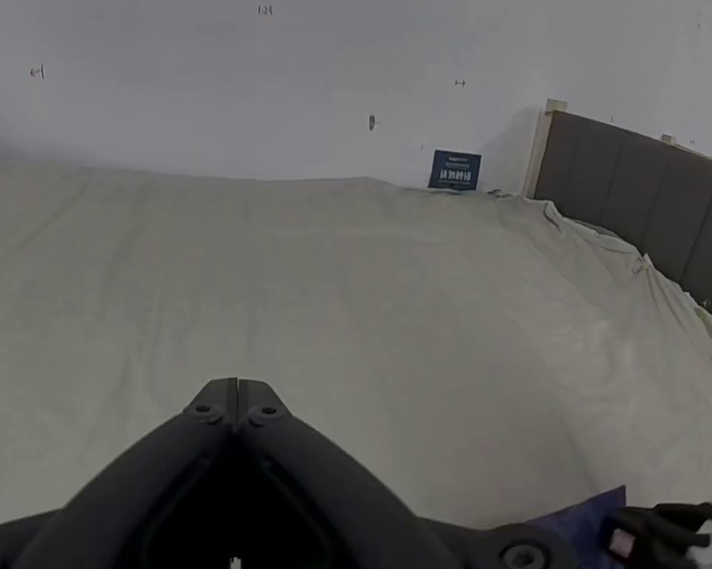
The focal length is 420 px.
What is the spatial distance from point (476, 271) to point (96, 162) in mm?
1023

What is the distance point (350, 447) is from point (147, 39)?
3.497 ft

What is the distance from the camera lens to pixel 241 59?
0.97 m

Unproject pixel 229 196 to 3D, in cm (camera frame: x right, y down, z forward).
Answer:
(-28.6, -20.0, 91.4)

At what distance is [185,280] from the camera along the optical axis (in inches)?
22.02

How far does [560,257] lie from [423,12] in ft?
2.52

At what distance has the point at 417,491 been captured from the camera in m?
0.37

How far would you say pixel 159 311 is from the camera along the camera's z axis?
1.597ft

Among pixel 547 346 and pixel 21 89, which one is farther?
pixel 21 89

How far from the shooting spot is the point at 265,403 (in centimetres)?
10.2

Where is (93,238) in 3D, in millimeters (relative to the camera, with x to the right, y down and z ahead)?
(-429, -64, 596)

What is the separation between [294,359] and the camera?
0.48m

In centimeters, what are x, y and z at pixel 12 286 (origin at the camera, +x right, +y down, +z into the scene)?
(-44.6, 2.4, 42.8)

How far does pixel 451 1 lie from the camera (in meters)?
1.05

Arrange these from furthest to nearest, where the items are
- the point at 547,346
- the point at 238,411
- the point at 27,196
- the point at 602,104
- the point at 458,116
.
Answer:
1. the point at 602,104
2. the point at 458,116
3. the point at 27,196
4. the point at 547,346
5. the point at 238,411

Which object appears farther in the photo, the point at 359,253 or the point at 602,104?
the point at 602,104

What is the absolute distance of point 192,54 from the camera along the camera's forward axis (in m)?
0.93

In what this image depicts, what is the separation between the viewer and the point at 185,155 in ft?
3.47

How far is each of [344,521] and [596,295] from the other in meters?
0.83

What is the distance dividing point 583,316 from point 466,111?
2.654ft

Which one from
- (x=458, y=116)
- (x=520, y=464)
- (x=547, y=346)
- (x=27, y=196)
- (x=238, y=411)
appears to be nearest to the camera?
(x=238, y=411)

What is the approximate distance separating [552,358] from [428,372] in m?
0.21
